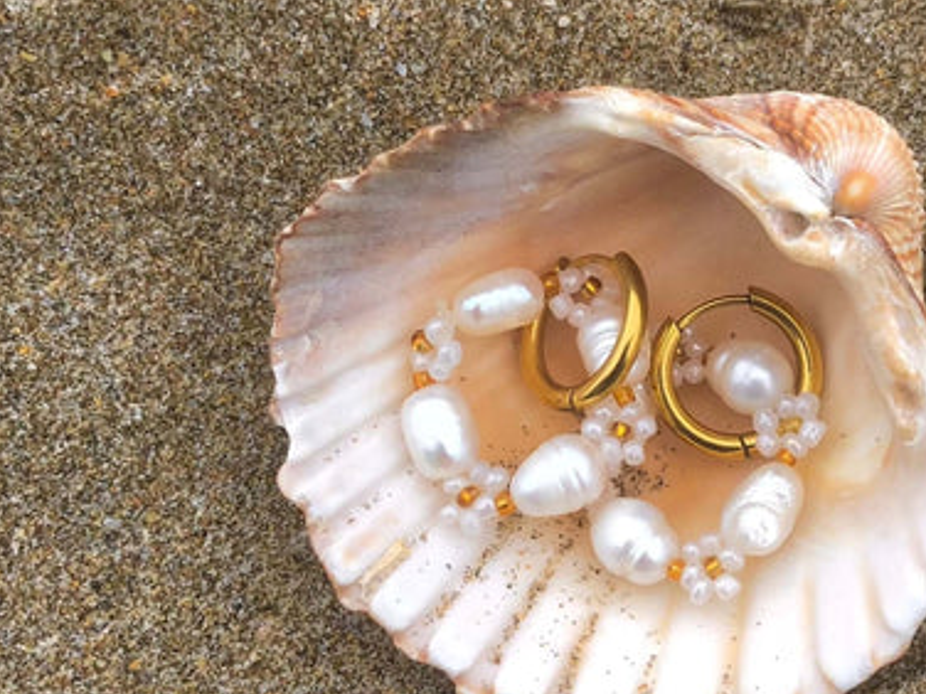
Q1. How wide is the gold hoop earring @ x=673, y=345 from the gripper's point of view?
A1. About 1.4 cm.

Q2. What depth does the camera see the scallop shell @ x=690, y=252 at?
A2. Roughly 16.1 cm.

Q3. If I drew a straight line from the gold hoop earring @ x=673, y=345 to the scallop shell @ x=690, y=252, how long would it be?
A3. Best guess: 0.9 cm.

